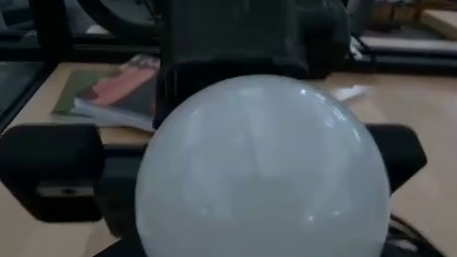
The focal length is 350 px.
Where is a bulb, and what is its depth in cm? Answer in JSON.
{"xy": [262, 191], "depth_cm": 6.5}
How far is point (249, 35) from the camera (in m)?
0.11
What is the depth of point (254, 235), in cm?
6.5
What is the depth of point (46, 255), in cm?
23.1
